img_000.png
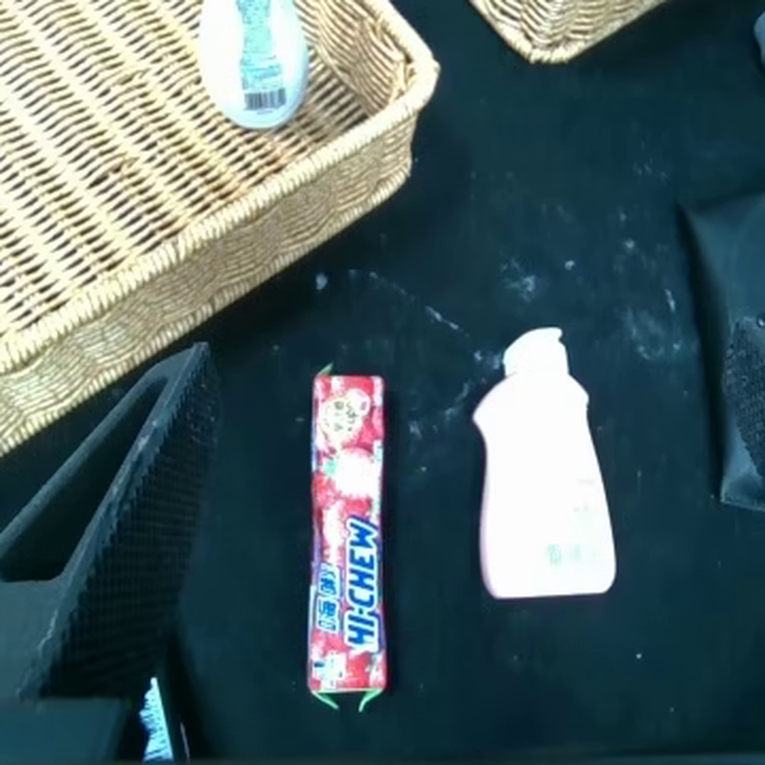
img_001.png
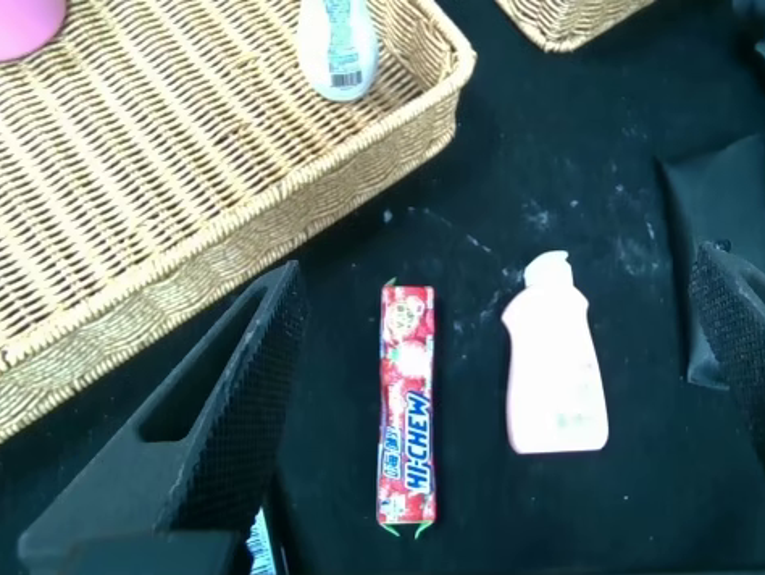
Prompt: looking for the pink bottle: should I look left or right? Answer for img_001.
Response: right

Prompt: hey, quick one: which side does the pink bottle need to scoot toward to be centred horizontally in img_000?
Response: left

